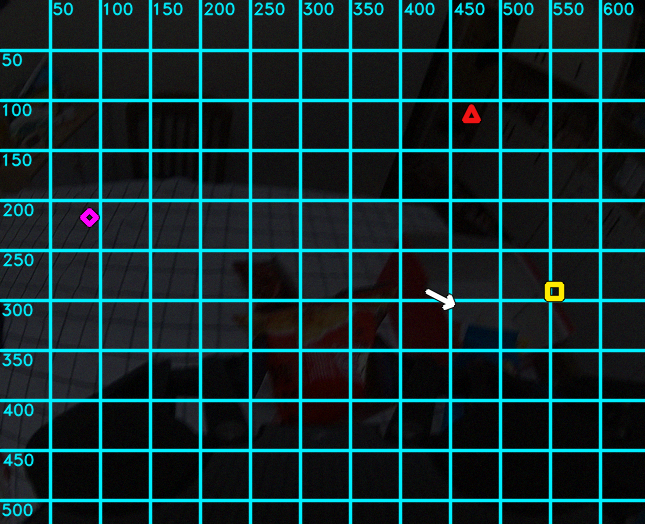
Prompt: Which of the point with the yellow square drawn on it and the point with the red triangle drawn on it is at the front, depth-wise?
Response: Closer: the point with the yellow square drawn on it

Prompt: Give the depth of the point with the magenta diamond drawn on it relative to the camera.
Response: Maybe 0.414 m.

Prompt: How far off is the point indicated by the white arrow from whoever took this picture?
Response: Close to 0.465 m.

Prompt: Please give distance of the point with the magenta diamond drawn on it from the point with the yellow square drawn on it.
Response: Estimated: 2.187 m.

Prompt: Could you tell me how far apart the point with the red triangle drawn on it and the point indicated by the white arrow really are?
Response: About 2.744 m apart.

